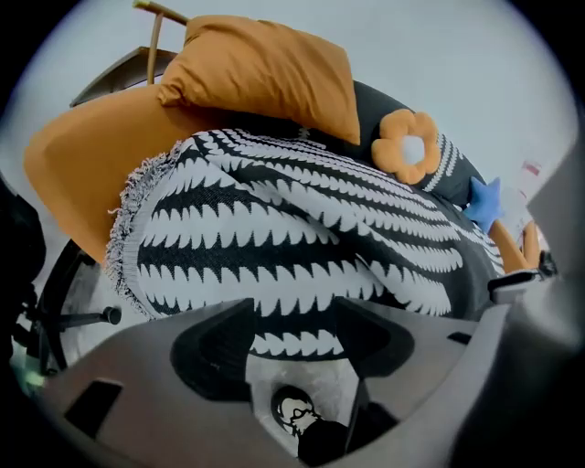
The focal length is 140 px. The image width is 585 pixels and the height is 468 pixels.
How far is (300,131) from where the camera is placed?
1.309 feet

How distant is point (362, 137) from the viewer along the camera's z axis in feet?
1.284

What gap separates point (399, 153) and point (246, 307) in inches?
23.98

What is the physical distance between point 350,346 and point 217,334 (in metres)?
0.073

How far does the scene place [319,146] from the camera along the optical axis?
40.1cm

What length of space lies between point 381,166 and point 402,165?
0.092 meters

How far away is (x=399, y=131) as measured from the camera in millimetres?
335

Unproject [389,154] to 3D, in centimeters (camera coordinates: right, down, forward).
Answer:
(33.4, -28.5, 38.8)

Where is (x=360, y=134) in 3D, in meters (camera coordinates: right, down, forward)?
(0.226, -0.345, 0.387)

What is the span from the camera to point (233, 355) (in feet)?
0.187

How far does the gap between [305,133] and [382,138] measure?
0.872 feet

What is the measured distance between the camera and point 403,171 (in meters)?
0.413

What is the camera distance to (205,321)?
0.158ft

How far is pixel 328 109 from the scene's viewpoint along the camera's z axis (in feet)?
0.803

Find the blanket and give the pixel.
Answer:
(301,239)
